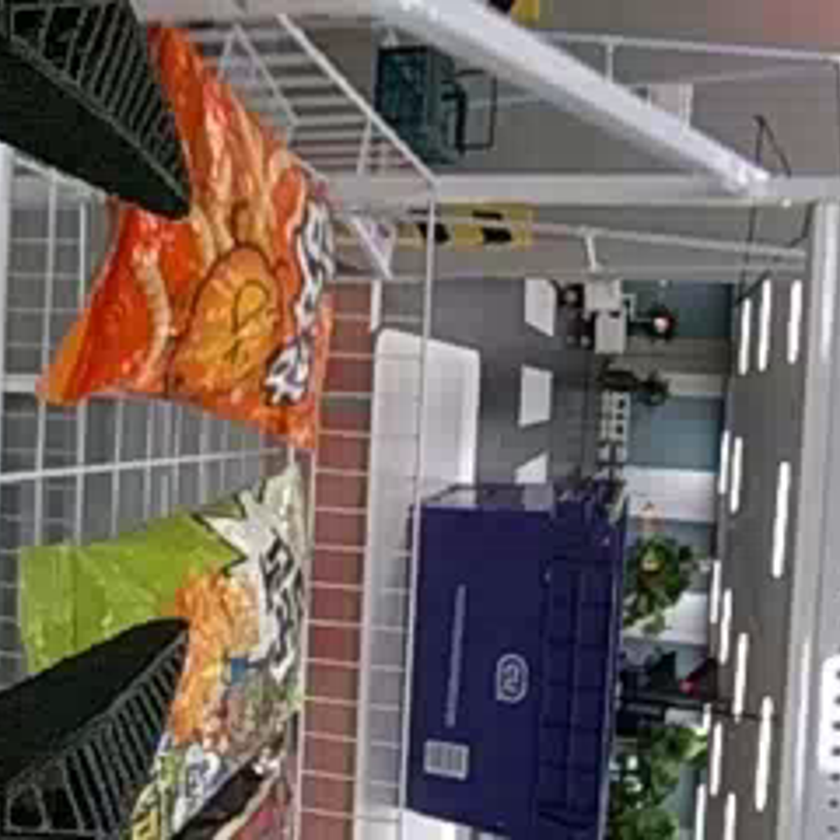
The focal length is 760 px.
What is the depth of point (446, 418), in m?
1.369
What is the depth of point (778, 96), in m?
2.005
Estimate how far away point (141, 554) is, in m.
0.335
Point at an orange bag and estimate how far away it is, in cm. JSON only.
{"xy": [225, 278], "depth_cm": 33.3}
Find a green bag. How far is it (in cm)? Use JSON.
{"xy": [85, 593], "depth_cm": 29.5}
